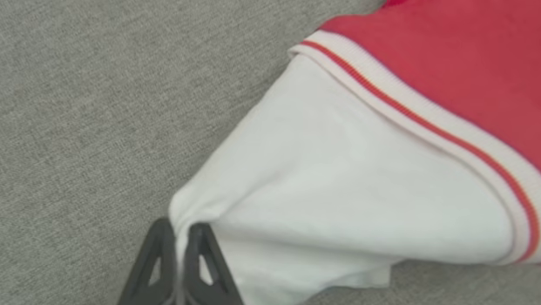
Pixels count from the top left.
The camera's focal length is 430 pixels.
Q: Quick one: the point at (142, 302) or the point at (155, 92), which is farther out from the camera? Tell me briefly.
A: The point at (155, 92) is more distant.
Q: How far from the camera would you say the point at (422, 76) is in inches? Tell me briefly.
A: I'd estimate 6.9 in.
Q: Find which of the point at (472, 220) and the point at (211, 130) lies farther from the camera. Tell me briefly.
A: The point at (211, 130) is more distant.
